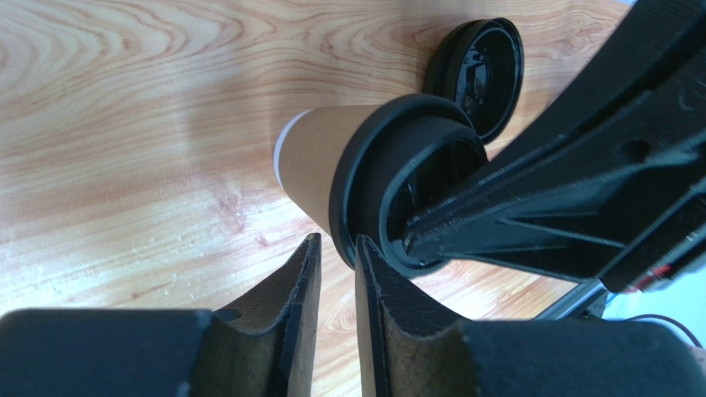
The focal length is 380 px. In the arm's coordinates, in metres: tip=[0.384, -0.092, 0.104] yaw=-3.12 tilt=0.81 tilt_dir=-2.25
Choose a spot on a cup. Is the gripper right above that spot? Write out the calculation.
Cup: pixel (317, 164)
Where the gripper would land: (248, 190)
Gap right in the picture ≈ 0.013 m
Gap up in the picture ≈ 0.025 m
Picture right, in the arm's axes = (cos(yaw), sin(yaw)) = (cos(-3.12), sin(-3.12)) = (-1.000, -0.022)
Picture up, in the arm's axes = (-sin(yaw), cos(yaw)) = (0.022, -1.000)
Move = gap right * picture right + gap up * picture up = 0.013 * (-1.000, -0.022) + 0.025 * (0.022, -1.000) = (-0.012, -0.025) m
Goal = tip + move = (0.384, -0.092) + (-0.012, -0.025) = (0.372, -0.117) m
Length of the move = sqrt((-0.012)^2 + (-0.025)^2) = 0.028 m
Lined up (within 0.02 m)? 0.028 >= 0.02, so no
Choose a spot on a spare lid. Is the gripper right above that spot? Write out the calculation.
Spare lid: pixel (485, 68)
Where the gripper would land: (248, 190)
Gap right in the picture ≈ 0.186 m
Gap up in the picture ≈ 0.076 m
Picture right, in the arm's axes = (cos(yaw), sin(yaw)) = (cos(-3.12), sin(-3.12)) = (-1.000, -0.022)
Picture up, in the arm's axes = (-sin(yaw), cos(yaw)) = (0.022, -1.000)
Move = gap right * picture right + gap up * picture up = 0.186 * (-1.000, -0.022) + 0.076 * (0.022, -1.000) = (-0.184, -0.080) m
Goal = tip + move = (0.384, -0.092) + (-0.184, -0.080) = (0.200, -0.172) m
Length of the move = sqrt((-0.184)^2 + (-0.080)^2) = 0.201 m
Lined up (within 0.02 m)? 0.201 >= 0.02, so no
